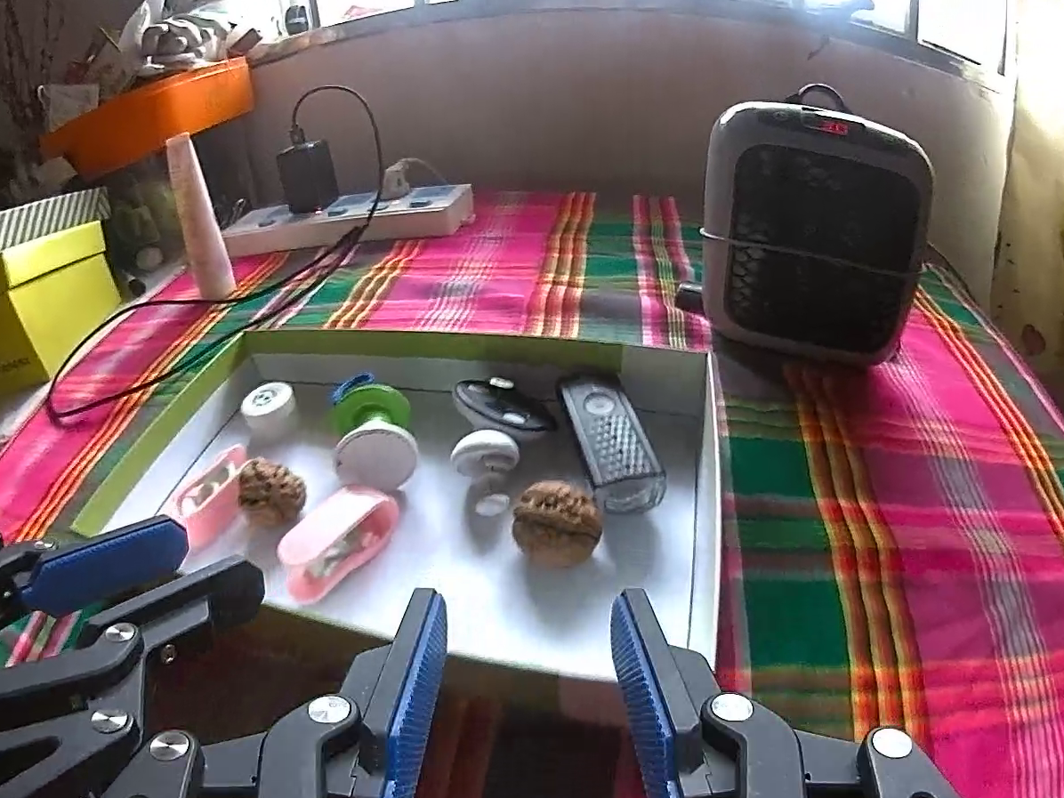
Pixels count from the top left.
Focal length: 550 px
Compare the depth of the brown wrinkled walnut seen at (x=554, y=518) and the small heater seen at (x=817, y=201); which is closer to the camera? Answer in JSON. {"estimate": "brown wrinkled walnut"}
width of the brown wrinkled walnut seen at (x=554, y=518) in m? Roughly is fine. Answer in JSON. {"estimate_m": 0.03}
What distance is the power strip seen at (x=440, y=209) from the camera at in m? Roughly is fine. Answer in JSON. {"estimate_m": 0.41}
